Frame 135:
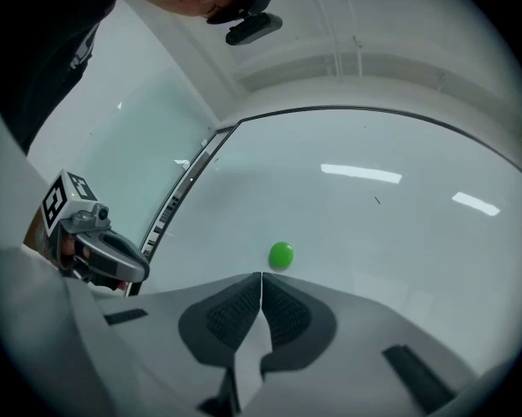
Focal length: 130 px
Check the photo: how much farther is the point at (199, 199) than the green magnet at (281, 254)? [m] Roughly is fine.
0.15 m
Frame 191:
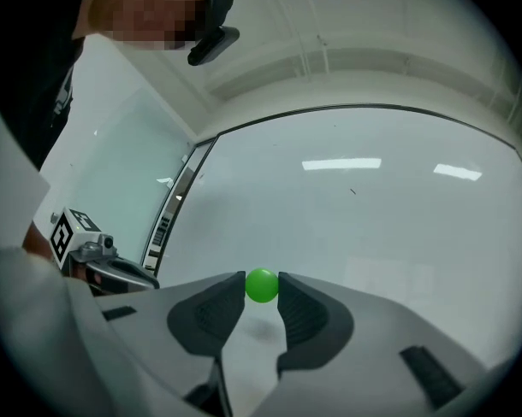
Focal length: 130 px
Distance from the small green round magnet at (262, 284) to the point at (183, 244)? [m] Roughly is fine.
0.27 m
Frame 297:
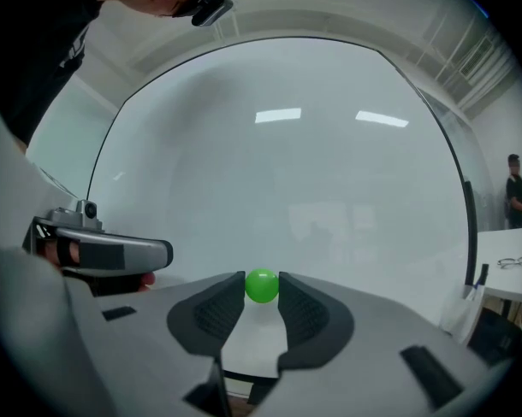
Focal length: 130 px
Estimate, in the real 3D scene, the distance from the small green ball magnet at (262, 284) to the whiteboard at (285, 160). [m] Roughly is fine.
0.17 m
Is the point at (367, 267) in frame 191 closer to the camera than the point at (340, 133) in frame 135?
yes
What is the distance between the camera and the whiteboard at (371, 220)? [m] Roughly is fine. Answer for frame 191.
0.14 m
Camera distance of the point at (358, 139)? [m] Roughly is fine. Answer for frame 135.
0.19 m
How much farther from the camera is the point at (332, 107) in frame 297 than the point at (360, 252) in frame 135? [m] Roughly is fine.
0.06 m
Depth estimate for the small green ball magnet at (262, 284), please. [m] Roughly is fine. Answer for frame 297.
0.10 m
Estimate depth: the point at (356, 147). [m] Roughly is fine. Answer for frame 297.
0.18 m
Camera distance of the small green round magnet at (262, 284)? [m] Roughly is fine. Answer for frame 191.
0.09 m
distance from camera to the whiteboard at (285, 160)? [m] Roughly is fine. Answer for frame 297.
0.19 m
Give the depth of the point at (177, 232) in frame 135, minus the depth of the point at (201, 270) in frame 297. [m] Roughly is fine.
0.09 m
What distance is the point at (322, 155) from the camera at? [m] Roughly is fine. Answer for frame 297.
0.18 m
